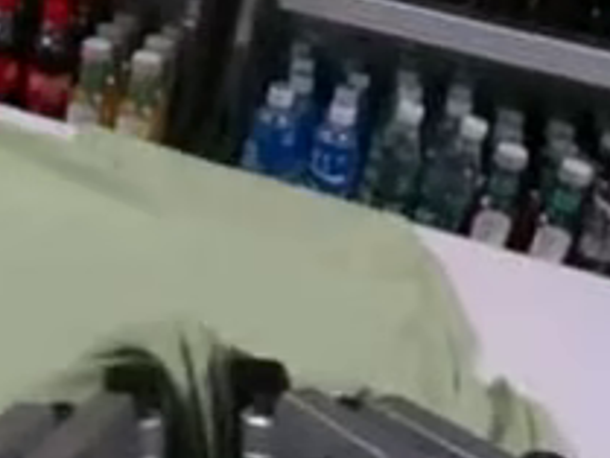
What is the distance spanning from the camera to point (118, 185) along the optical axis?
1.535 feet

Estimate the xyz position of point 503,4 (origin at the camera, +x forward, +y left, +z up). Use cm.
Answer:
(118.8, -23.3, 27.0)

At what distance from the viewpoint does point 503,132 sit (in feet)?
4.278

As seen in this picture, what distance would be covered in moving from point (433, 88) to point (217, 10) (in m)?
0.382

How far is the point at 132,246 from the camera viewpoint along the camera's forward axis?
425mm

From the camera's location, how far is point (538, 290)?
0.484 meters

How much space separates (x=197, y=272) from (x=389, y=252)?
0.337ft

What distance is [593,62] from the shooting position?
3.797 feet

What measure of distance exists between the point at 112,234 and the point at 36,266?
44 mm

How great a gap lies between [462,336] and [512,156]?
0.857m

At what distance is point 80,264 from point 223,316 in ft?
0.213

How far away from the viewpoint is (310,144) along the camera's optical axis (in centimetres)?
128.5

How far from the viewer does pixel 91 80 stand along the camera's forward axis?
4.158 ft

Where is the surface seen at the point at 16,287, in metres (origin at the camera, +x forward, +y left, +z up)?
(0.379, 0.117, -0.024)

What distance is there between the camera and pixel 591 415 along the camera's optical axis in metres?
0.407

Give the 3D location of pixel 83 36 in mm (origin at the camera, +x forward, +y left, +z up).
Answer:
(1284, 305, 263)

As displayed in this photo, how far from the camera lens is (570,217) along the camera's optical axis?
1.263m

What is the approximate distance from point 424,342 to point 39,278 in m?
0.161
